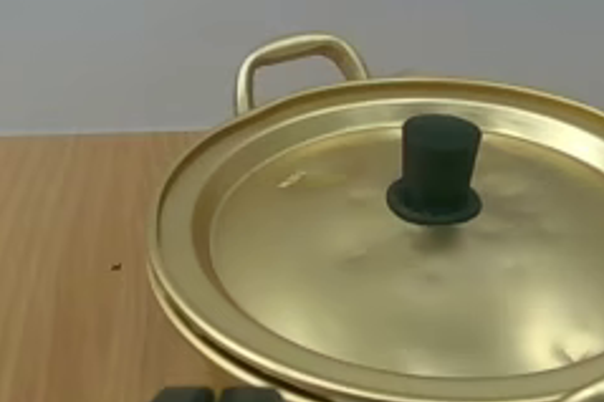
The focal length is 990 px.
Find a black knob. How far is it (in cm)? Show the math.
Location: (438, 165)
Edge pixels: (434, 115), (434, 226)
Span in pixels = 226 - 115 = 111 px
Actual span ≈ 3.1 cm
Distance from the camera = focal length * actual span / span in pixels = 990 * 3.1 / 111 = 27.6 cm
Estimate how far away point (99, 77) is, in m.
0.476
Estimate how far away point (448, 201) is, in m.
0.279
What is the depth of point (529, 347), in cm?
24.3
